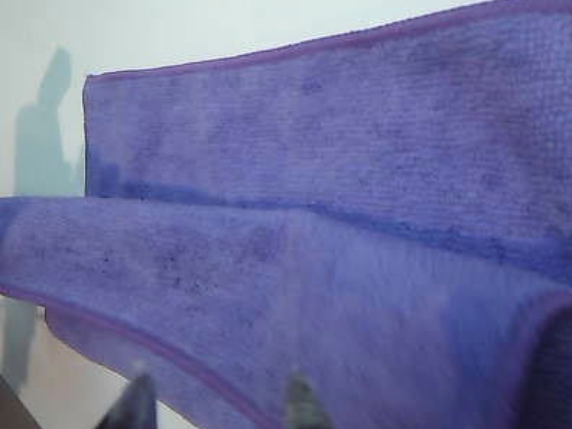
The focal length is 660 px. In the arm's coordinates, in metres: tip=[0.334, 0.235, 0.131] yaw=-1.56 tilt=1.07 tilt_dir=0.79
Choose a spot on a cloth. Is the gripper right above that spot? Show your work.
Cloth: pixel (374, 210)
Spot straight below the gripper: (520, 328)
Gap right in the picture ≈ -0.057 m
Gap up in the picture ≈ 0.023 m
Picture right, in the arm's axes = (cos(yaw), sin(yaw)) = (cos(-1.56), sin(-1.56)) = (0.011, -1.000)
Picture up, in the arm's axes = (-sin(yaw), cos(yaw)) = (1.000, 0.011)
Move = gap right * picture right + gap up * picture up = -0.057 * (0.011, -1.000) + 0.023 * (1.000, 0.011) = (0.022, 0.057) m
Target = tip + move = (0.334, 0.235) + (0.022, 0.057) = (0.356, 0.292) m
Length of the move = sqrt(0.022^2 + 0.057^2) = 0.061 m
Lined up (within 0.02 m)? 0.061 >= 0.02, so no
